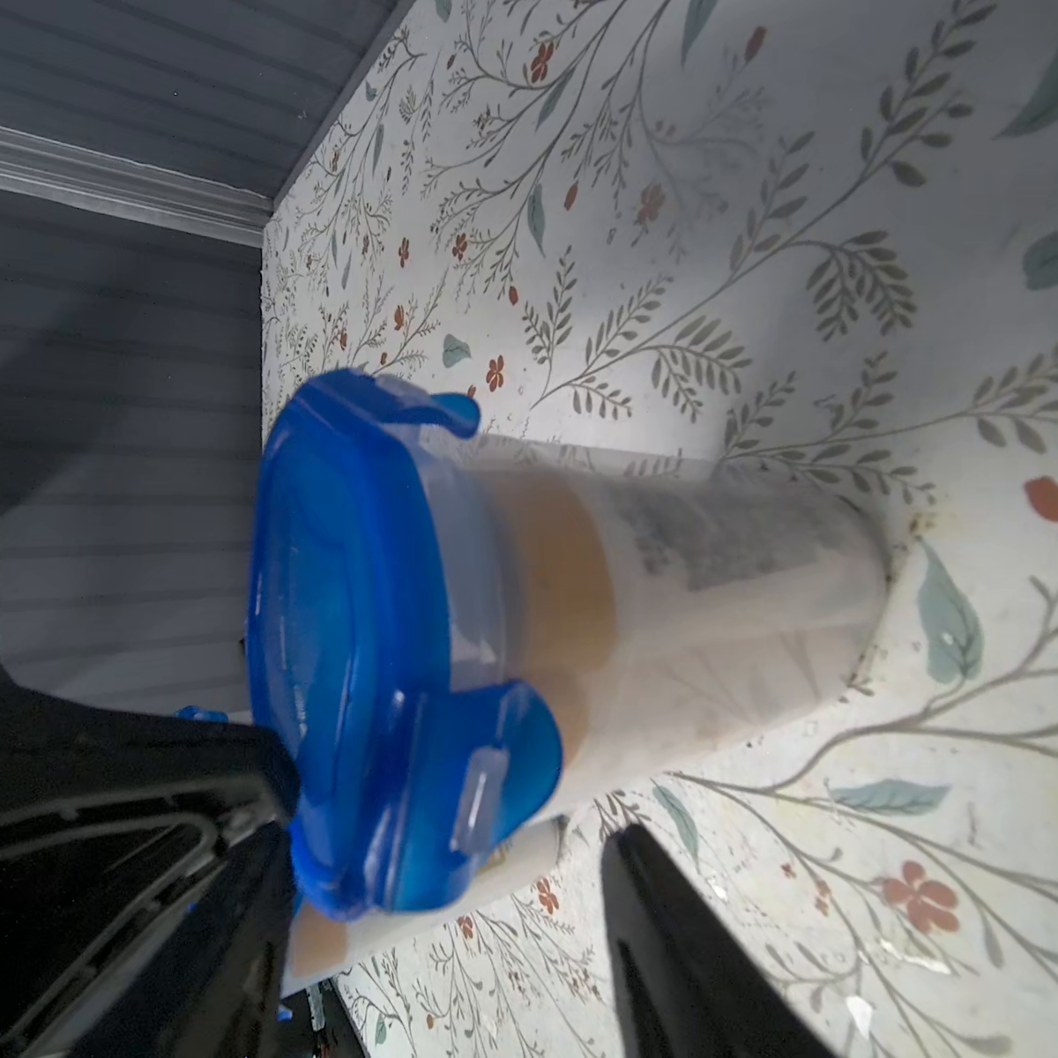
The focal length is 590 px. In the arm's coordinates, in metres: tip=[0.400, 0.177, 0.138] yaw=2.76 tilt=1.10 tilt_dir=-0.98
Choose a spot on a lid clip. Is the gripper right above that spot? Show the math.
Lid clip: pixel (496, 761)
Where the gripper would land: (870, 735)
Offset right in the image ≈ 0.012 m (measured parallel to the ground, though from here the point appears left of the landing spot)
Offset up in the image ≈ 0.018 m (measured parallel to the ground, though from here the point appears below the landing spot)
Image right, in the arm's axes = (cos(yaw), sin(yaw)) = (cos(2.76), sin(2.76)) = (-0.928, 0.372)
Image up, in the arm's axes = (-sin(yaw), cos(yaw)) = (-0.372, -0.928)
Move = offset right × image right + offset up × image up = 0.012 × (-0.928, 0.372) + 0.018 × (-0.372, -0.928) = (-0.018, -0.012) m
Target = tip + move = (0.400, 0.177) + (-0.018, -0.012) = (0.382, 0.165) m
Distance to move = √((-0.018)² + (-0.012)²) = 0.022 m
Lined up (within 0.02 m)? 0.022 ≥ 0.02, so no
